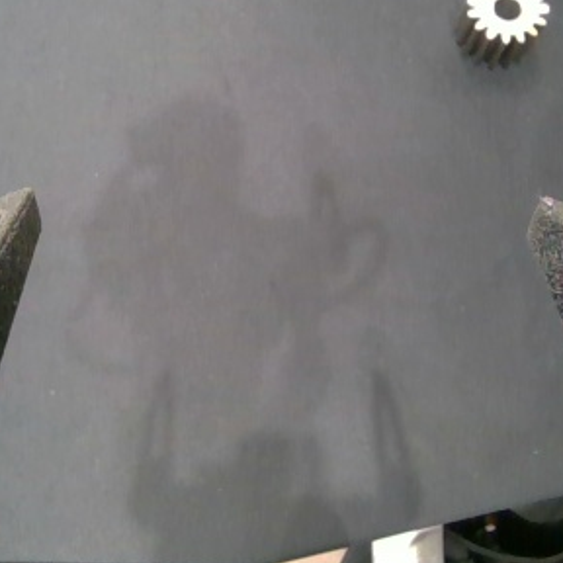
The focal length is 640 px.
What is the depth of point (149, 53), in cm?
36.9
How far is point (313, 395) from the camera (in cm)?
31.7
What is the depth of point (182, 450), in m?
0.312
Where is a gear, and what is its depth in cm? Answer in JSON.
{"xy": [503, 18], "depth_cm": 34.7}
